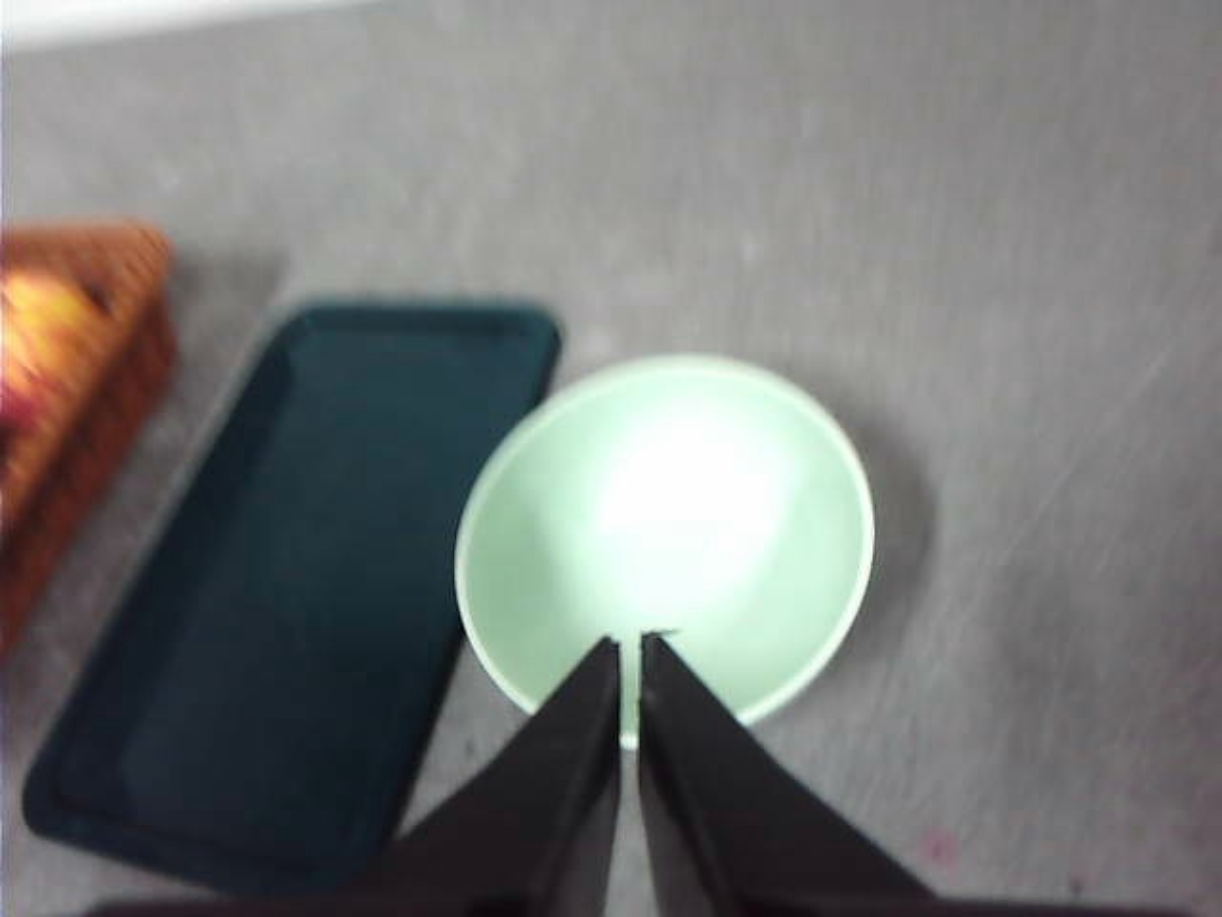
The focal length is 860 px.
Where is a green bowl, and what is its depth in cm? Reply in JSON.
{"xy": [680, 495], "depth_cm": 34.1}
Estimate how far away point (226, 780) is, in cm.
32.5
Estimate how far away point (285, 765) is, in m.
0.32
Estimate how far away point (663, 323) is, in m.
0.39
